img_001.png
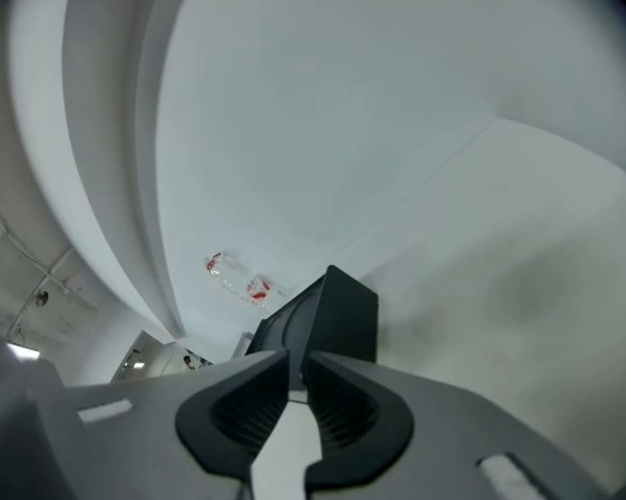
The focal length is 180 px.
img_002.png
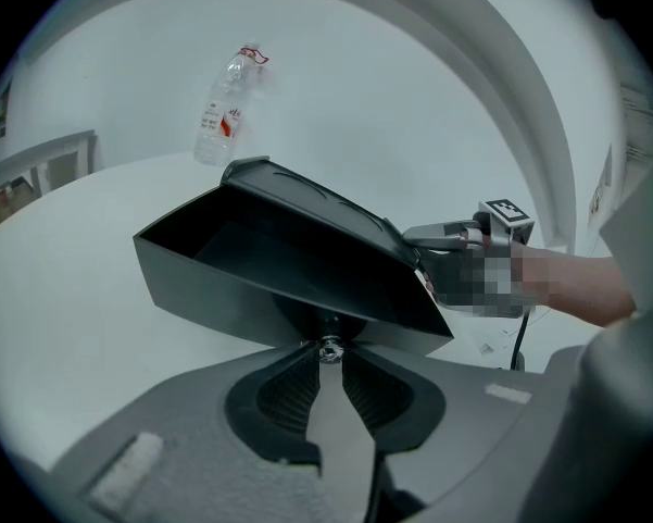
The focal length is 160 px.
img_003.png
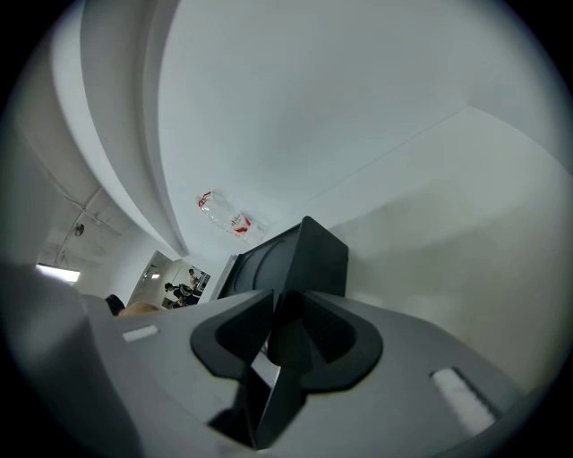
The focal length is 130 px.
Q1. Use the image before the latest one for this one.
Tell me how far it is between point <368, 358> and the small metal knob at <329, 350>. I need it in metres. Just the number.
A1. 0.027

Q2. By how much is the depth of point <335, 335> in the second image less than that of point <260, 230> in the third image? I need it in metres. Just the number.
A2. 0.424

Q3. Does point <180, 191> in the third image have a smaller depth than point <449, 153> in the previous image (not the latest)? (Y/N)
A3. N

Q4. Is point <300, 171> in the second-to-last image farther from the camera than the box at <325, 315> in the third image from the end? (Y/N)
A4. Y

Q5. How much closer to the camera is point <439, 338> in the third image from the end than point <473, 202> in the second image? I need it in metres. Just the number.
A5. 0.301

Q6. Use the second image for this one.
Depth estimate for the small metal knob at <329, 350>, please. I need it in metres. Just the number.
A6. 0.098

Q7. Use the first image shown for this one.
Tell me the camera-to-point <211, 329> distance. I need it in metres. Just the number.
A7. 1.266

